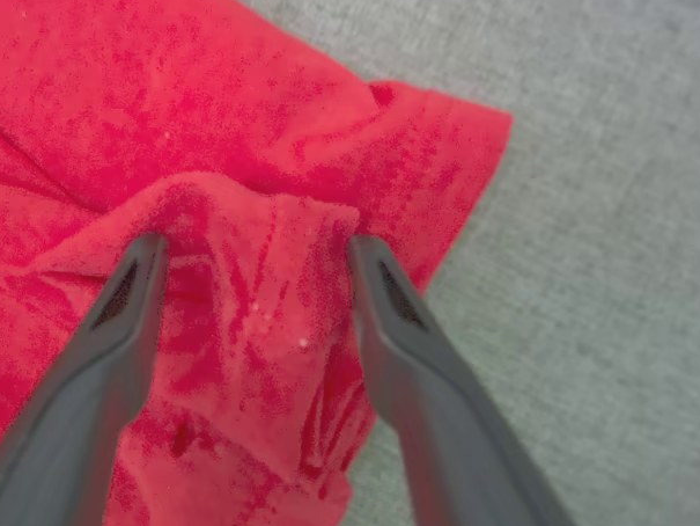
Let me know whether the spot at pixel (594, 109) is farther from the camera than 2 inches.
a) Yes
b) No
a
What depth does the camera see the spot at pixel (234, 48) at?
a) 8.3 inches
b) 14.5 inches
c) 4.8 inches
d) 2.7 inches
c
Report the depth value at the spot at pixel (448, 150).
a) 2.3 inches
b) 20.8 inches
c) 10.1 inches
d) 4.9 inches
d
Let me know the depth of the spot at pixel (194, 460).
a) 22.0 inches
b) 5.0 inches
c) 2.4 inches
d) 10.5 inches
b
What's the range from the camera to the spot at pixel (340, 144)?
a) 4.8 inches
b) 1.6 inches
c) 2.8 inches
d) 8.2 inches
a
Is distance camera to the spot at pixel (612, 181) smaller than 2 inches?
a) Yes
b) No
b
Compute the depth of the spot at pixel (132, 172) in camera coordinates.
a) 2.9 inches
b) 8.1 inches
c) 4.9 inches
c
